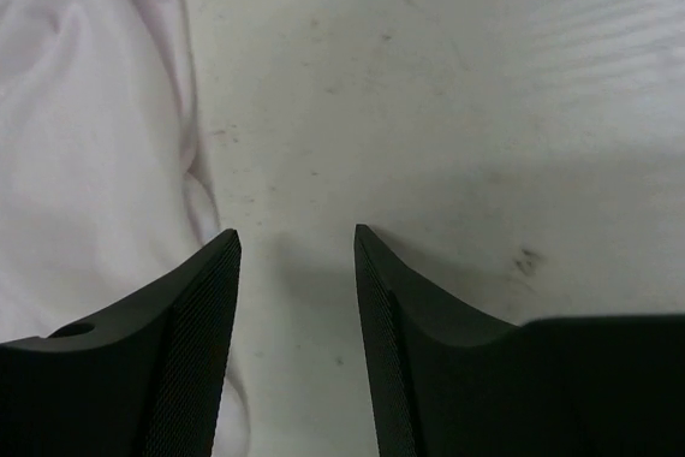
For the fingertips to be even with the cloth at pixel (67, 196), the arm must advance 5 centimetres.
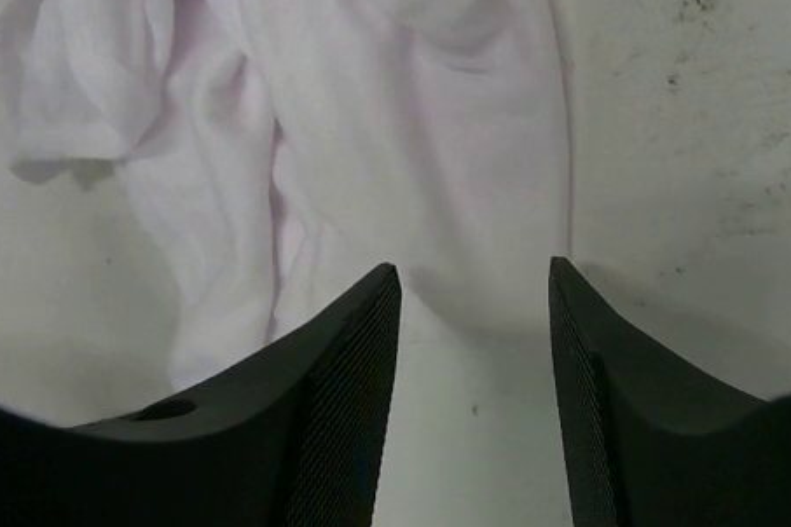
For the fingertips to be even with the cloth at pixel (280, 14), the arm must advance 8 centimetres.
